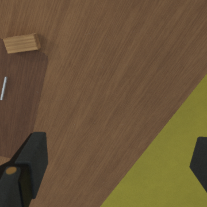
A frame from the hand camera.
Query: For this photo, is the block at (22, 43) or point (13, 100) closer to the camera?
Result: The block at (22, 43)
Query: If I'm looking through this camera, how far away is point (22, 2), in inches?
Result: 14.0 inches
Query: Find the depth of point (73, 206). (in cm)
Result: 66.8 centimeters
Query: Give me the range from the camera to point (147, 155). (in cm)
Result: 136.9 centimeters
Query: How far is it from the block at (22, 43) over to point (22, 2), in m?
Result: 0.078 meters
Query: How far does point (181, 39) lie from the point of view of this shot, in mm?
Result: 397 millimeters
